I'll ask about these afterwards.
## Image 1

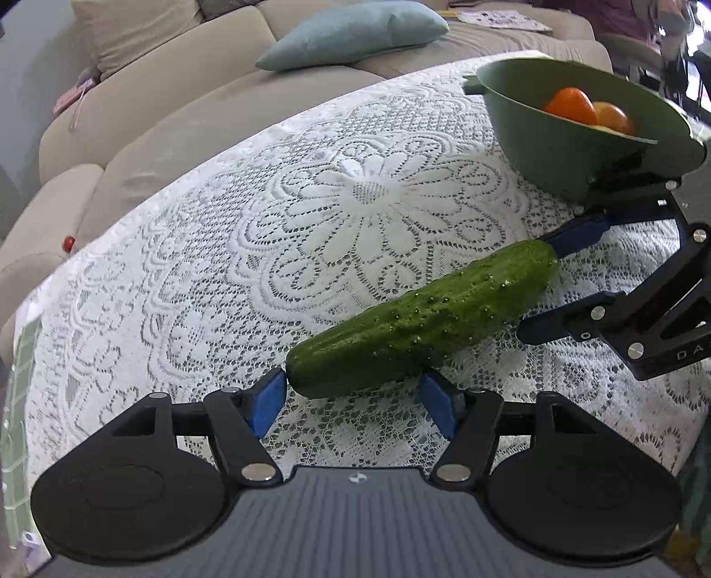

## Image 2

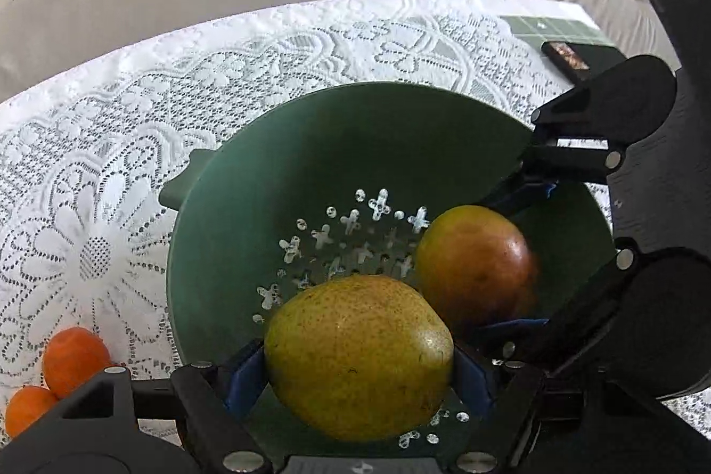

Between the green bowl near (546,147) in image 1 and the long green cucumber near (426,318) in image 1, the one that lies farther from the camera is the green bowl.
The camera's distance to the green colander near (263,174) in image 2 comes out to 19.0 centimetres.
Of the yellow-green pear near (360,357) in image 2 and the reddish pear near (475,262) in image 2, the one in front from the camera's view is the yellow-green pear.
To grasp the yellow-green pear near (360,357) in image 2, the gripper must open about 6.1 centimetres.
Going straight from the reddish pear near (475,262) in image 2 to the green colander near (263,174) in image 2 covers 10.9 centimetres.
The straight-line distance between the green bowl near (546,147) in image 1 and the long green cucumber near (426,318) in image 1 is 14.8 centimetres.
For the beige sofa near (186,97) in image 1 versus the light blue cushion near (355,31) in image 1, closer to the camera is the light blue cushion.
